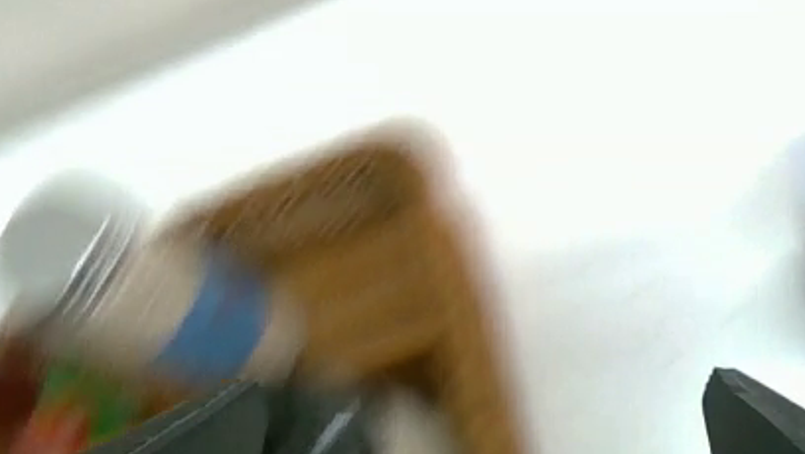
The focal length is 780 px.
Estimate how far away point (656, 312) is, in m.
0.375
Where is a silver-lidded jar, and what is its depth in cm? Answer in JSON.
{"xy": [113, 295], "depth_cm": 31.8}
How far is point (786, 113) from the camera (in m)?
0.394
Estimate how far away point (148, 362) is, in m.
0.354
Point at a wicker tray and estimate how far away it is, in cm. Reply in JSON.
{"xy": [350, 229], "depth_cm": 44.3}
